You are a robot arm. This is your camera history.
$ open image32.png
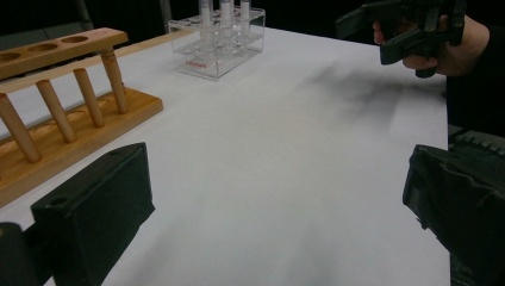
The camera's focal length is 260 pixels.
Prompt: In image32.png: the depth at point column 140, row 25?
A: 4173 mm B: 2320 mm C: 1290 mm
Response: B

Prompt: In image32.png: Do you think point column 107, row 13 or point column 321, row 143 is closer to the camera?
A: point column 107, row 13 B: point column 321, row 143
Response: B

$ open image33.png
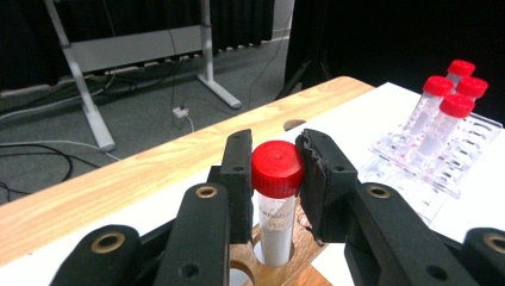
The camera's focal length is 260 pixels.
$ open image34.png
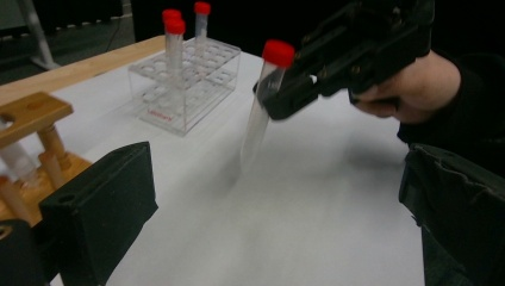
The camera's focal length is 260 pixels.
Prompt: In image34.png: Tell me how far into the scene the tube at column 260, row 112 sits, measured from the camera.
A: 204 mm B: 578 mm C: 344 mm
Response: A

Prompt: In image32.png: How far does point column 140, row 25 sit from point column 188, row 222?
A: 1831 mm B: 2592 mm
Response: B

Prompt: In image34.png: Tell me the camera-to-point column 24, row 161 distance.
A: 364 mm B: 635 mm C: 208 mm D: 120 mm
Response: C

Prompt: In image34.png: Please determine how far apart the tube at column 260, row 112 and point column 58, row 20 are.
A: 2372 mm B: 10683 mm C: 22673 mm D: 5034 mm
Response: A

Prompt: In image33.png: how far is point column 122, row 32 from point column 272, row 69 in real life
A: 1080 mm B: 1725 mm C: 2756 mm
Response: A

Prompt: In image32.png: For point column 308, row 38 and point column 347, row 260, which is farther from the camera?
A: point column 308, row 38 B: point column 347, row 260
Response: A

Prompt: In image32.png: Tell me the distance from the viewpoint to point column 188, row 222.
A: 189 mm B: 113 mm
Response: A

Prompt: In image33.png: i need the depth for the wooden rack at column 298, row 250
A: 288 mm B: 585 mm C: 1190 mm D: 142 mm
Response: D

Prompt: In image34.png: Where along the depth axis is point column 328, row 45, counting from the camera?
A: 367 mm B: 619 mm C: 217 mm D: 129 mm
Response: C

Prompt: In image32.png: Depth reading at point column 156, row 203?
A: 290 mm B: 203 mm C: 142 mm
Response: B

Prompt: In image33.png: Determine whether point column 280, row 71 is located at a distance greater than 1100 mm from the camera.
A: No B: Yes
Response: B

